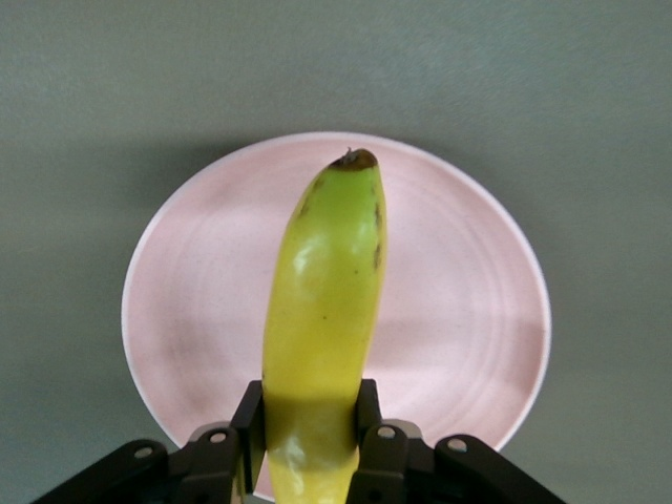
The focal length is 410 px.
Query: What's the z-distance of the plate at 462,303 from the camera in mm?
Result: 192 millimeters.
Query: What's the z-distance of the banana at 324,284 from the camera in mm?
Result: 123 millimeters.
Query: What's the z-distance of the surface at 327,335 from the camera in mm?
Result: 127 millimeters.
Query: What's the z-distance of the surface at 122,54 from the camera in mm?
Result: 171 millimeters.
